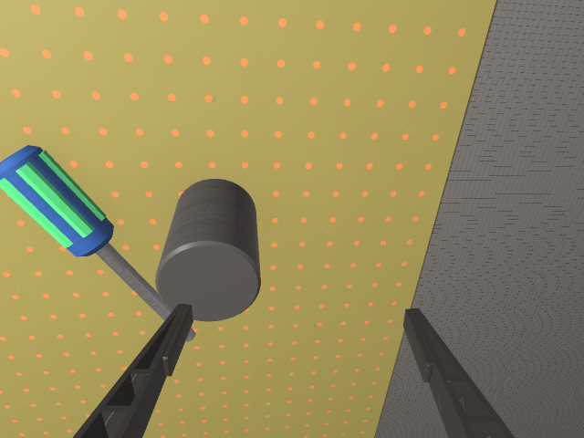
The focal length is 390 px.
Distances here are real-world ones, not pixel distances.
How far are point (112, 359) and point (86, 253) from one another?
103 mm

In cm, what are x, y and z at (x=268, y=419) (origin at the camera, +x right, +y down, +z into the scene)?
(-1.8, 15.5, 29.8)

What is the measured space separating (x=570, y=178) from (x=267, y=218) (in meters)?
1.495

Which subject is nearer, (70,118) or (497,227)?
(70,118)

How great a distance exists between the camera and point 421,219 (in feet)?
0.718

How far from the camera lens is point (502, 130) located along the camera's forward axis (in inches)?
47.63

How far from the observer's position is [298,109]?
18.0cm

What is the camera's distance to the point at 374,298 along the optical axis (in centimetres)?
24.6

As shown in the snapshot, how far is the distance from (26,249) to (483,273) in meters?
1.596

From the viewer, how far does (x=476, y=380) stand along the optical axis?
1.867 meters

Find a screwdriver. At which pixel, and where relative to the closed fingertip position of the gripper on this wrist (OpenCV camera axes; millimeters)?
(70,216), offset (-99, -32, 44)

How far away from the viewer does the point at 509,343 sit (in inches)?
69.02

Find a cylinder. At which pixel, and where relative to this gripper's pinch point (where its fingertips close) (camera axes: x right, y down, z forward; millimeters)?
(211, 252), offset (-32, -19, 18)

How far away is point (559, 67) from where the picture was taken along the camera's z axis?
1130mm

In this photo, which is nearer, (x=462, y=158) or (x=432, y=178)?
(x=432, y=178)

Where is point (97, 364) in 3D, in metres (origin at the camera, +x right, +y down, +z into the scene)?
(-0.125, 0.094, 0.248)

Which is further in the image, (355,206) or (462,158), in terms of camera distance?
(462,158)

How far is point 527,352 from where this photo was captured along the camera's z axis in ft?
5.914

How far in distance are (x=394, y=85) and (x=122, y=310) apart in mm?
194
